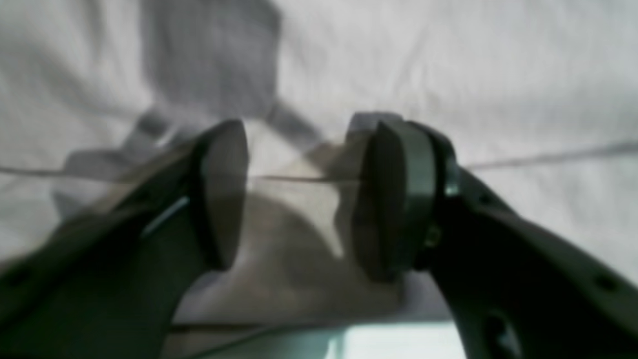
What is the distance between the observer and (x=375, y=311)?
4.67 inches

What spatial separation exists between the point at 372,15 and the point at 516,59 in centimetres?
4.8

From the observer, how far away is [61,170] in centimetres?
11.2

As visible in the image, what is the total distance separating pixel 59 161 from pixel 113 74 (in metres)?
0.032

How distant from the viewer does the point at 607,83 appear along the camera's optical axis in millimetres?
109

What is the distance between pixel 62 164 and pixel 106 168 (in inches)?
0.57

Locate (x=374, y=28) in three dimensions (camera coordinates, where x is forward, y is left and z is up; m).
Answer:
(0.112, -0.018, 0.049)

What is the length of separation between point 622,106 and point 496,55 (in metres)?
0.044

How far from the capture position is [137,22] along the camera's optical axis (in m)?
0.110

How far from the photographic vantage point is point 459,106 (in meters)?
0.113

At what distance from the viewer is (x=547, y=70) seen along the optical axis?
0.109m

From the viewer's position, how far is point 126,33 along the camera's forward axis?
0.364 feet

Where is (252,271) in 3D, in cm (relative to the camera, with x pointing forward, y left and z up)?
(11.9, 2.3, -3.1)

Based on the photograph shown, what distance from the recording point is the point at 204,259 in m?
0.093

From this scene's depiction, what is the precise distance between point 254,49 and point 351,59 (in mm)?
31

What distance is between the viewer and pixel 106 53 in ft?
0.365

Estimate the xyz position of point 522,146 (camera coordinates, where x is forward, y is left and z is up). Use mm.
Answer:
(115, -67, 11)
